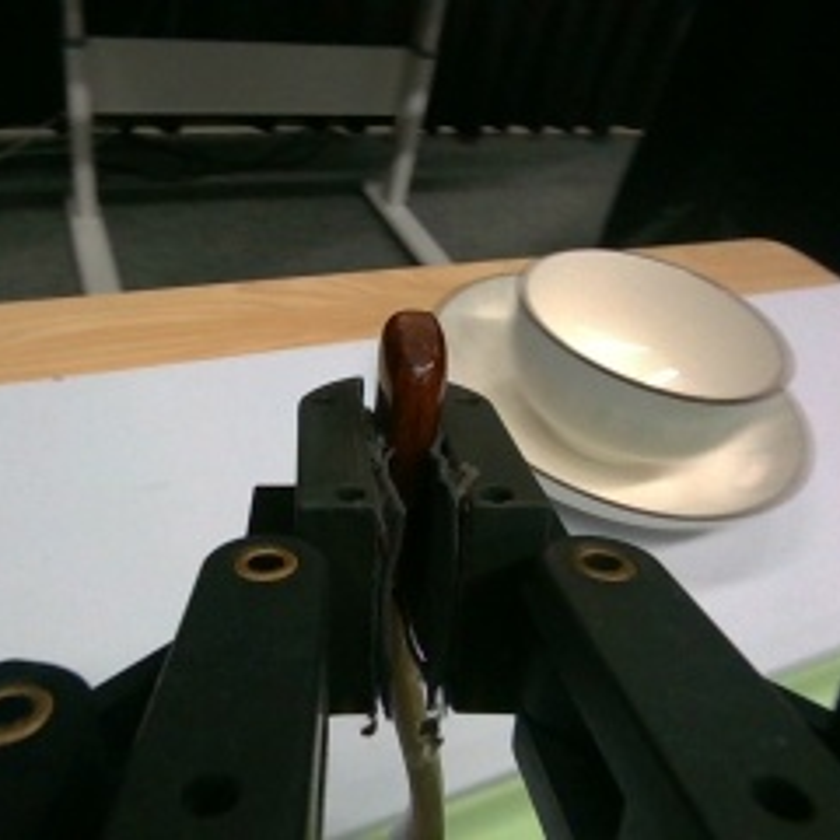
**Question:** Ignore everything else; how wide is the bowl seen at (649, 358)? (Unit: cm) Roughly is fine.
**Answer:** 11cm

